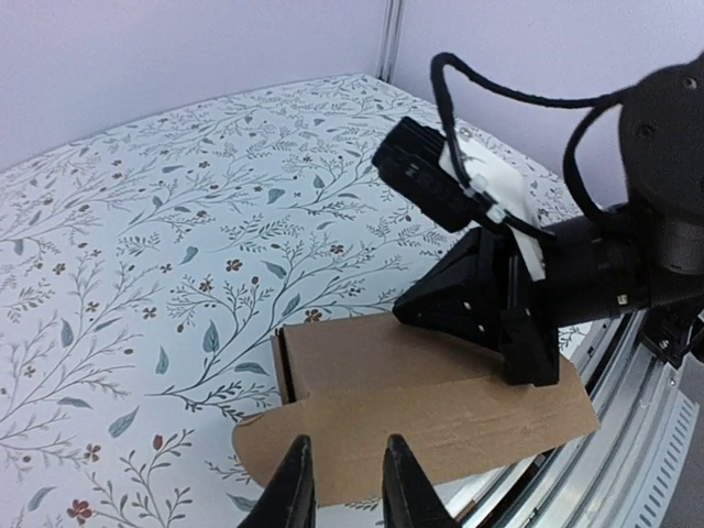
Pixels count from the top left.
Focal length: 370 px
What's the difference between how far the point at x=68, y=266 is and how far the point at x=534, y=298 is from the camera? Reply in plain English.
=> Relative to the point at x=534, y=298, the point at x=68, y=266 is further back by 16.0 centimeters.
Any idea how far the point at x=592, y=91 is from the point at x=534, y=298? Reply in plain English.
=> The distance separating the point at x=592, y=91 and the point at x=534, y=298 is roughly 56.5 centimeters.
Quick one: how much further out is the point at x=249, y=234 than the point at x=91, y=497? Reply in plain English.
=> Compared with the point at x=91, y=497, the point at x=249, y=234 is farther from the lens by 20.5 centimeters.
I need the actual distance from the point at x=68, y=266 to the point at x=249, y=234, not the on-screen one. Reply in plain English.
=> The segment joining the point at x=68, y=266 and the point at x=249, y=234 has a length of 20.4 centimeters.
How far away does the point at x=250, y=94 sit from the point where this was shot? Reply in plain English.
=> The distance between the lens and the point at x=250, y=94 is 67.2 centimeters.
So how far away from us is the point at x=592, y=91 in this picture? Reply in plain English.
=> The z-distance from the camera to the point at x=592, y=91 is 50.5 centimeters.
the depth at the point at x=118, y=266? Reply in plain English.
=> From the lens, the point at x=118, y=266 is about 32.9 centimeters away.
